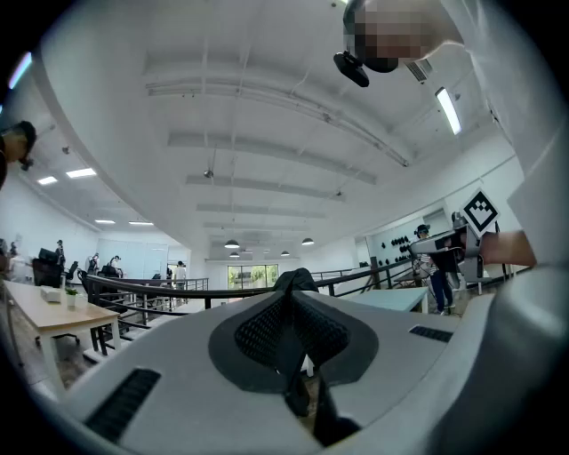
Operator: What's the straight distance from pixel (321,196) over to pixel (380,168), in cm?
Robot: 211.5 cm
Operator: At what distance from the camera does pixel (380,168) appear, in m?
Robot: 3.223 m
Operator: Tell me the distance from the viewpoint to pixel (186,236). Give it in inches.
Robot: 154.5 in
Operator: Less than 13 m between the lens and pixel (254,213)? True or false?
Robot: true
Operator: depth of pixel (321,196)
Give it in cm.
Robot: 458.1 cm
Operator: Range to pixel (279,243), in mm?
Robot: 7201 mm
